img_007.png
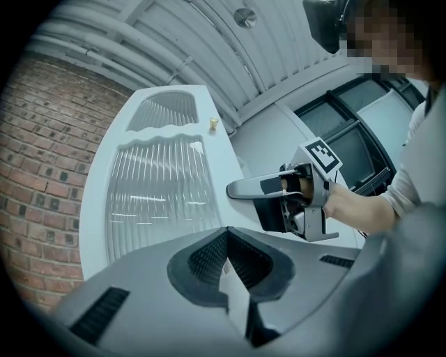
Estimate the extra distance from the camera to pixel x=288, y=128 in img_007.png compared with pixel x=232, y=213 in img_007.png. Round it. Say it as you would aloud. thirty-nine inches
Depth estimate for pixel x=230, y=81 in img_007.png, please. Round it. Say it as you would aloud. forty-two inches
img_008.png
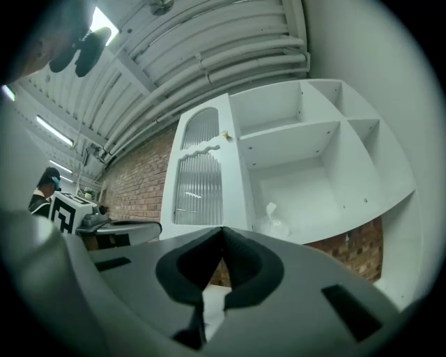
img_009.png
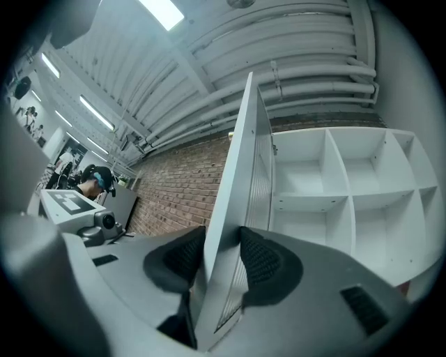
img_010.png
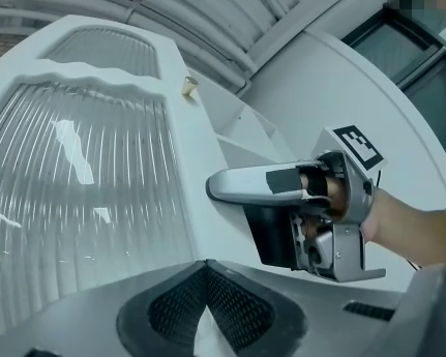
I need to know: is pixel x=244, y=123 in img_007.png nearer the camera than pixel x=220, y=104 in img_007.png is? nope
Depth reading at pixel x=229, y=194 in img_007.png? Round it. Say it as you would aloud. six inches
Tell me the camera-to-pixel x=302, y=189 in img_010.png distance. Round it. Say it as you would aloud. five inches
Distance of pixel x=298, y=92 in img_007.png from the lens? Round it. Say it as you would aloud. forty-two inches
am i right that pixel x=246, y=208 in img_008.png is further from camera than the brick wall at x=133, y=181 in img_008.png nope
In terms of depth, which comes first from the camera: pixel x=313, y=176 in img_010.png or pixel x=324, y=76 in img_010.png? pixel x=313, y=176 in img_010.png
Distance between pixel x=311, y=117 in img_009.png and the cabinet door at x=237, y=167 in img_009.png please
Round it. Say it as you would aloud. forty-six inches
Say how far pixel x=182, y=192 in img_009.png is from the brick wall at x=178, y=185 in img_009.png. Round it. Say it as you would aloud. six inches
